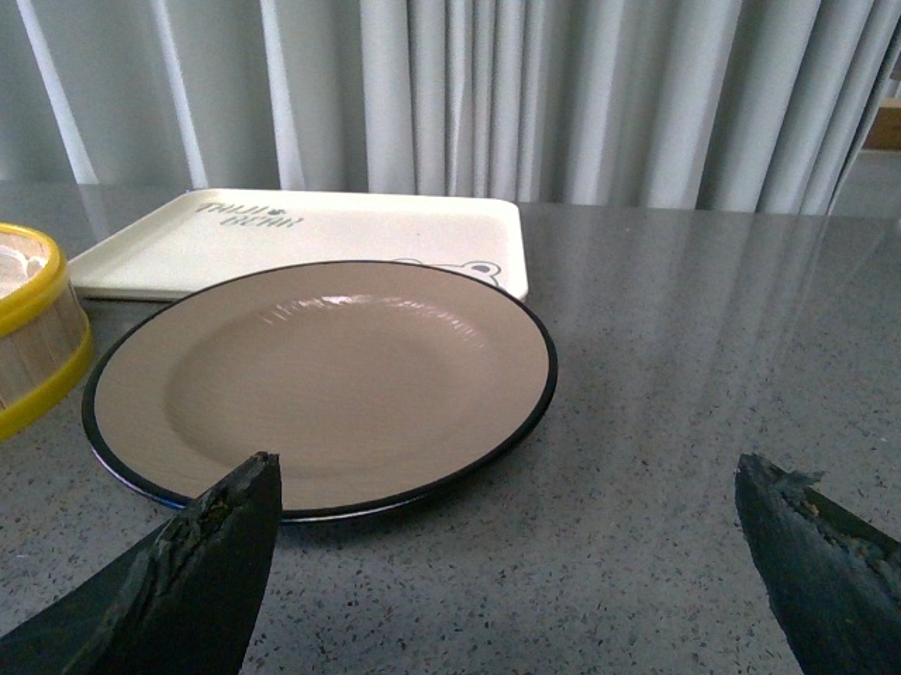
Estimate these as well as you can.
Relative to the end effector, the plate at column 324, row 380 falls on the left.
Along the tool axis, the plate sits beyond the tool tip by 18.9 centimeters.
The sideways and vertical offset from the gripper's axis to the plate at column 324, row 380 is 8.0 centimeters to the left and 10.7 centimeters down.
